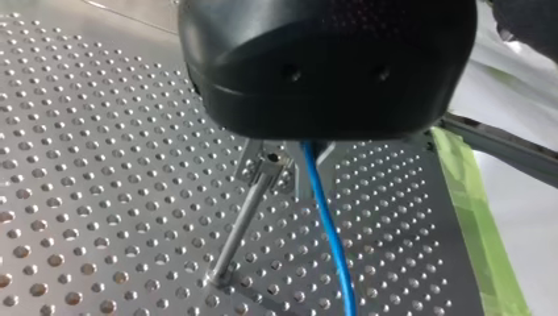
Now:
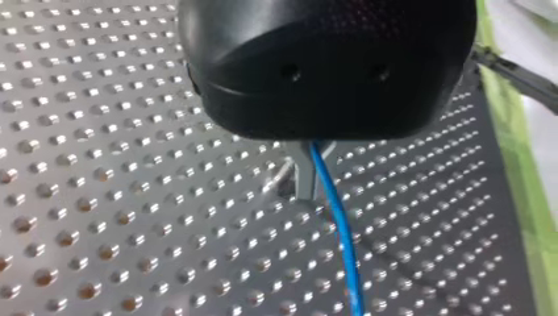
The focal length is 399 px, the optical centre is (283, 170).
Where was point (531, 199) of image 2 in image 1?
[487, 257]
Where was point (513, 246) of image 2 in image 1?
[469, 311]
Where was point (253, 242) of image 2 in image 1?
out of view
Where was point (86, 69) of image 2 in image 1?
[28, 186]
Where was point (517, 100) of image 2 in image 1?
[470, 156]
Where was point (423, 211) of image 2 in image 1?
[369, 285]
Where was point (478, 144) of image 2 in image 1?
[429, 206]
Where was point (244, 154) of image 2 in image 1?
[182, 250]
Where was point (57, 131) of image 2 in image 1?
out of view
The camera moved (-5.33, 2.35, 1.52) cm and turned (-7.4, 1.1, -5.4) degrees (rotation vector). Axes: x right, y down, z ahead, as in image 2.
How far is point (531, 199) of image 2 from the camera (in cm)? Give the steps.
In image 1: (487, 257)
Lens distortion: small
With the camera's turn undone = (487, 257) rotated by (7.4, -1.1, 5.4) degrees = (467, 221)
Shift in x = 467 - 531 = -64 px
Pixels from centre = 467 - 283 = 184 px
Depth = (focal length * move right - pixels from centre * move ahead) / shift = (399 * (-5.33) - 184 * 1.52) / (-64) = (-2126.67 - 279.68) / (-64) = -2406.35 / (-64) = 37.6 cm
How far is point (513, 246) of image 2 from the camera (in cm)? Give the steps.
In image 1: (469, 311)
Lens distortion: small
With the camera's turn undone = (469, 311) rotated by (7.4, -1.1, 5.4) degrees = (442, 270)
Shift in x = 442 - 513 = -71 px
Pixels from centre = 442 - 283 = 159 px
Depth = (focal length * move right - pixels from centre * move ahead) / shift = (399 * (-5.33) - 159 * 1.52) / (-71) = (-2126.67 - 241.68) / (-71) = -2368.35 / (-71) = 33.4 cm
